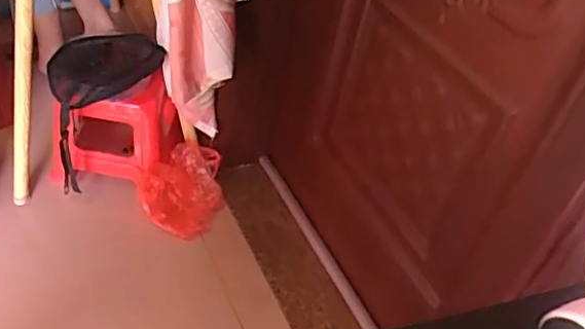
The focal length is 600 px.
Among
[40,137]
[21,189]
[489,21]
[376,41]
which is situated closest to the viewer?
[489,21]

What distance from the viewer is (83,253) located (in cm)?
136.7

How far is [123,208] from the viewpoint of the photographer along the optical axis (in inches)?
55.00

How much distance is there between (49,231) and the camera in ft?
4.510

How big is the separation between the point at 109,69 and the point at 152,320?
57.2cm

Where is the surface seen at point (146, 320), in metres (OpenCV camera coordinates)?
(-0.333, 0.353, 1.312)

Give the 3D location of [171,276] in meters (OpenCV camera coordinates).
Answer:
(-0.281, 0.256, 1.336)

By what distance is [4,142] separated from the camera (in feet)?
4.909

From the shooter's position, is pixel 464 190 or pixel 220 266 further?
pixel 220 266

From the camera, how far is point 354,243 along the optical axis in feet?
4.638

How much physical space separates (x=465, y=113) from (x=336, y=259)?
2.121 feet

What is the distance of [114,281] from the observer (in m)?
1.346

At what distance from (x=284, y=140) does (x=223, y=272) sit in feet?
1.257

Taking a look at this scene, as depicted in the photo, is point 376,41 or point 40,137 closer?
point 376,41

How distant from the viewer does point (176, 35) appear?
1.201 m

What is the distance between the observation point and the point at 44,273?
53.05 inches

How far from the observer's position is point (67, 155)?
4.299 feet

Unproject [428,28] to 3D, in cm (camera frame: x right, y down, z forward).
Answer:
(20.3, -21.4, 99.3)

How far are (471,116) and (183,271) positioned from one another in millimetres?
721

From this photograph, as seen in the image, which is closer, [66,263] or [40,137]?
[66,263]

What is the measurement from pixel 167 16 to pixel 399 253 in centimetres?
68.7

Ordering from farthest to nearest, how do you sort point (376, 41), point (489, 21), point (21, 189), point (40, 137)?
point (40, 137)
point (21, 189)
point (376, 41)
point (489, 21)

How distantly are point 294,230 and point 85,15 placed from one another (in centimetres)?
90.0
